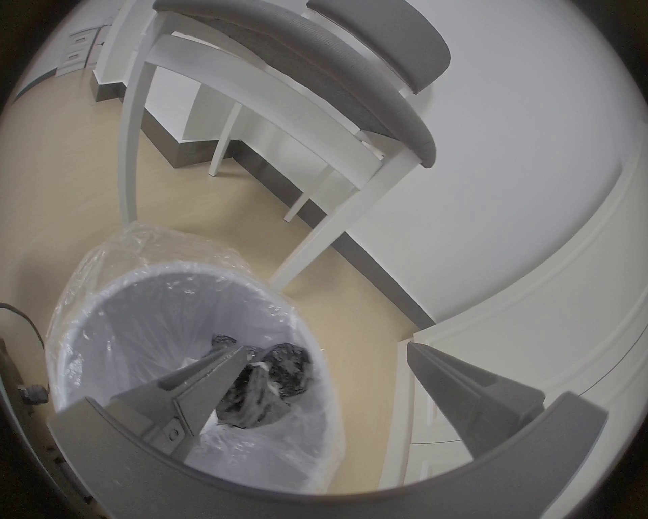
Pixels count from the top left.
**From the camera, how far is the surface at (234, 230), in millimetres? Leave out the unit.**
467

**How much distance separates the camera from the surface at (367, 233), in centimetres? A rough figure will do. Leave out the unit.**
69

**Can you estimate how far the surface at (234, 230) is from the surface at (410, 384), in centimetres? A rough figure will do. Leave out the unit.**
76

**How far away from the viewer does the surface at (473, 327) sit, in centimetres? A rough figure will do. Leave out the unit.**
43

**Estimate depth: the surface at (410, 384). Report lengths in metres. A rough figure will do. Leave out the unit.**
0.49

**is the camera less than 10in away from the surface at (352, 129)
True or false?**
False

